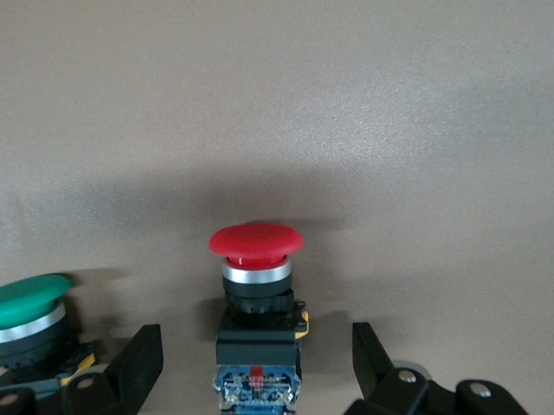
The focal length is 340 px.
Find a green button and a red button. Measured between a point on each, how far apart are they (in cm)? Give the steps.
Green button: pixel (28, 298), depth ≈ 14.8 cm
Red button: pixel (260, 245), depth ≈ 13.9 cm
Gap across the image ≈ 10.7 cm
Depth gap = 14.8 - 13.9 = 0.9 cm
Straight-line distance = sqrt(gap across the image^2 + depth gap^2) = sqrt(10.7^2 + 0.9^2) = 10.7 cm
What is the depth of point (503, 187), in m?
0.155
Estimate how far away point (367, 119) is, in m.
0.154
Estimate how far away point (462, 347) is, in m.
0.165
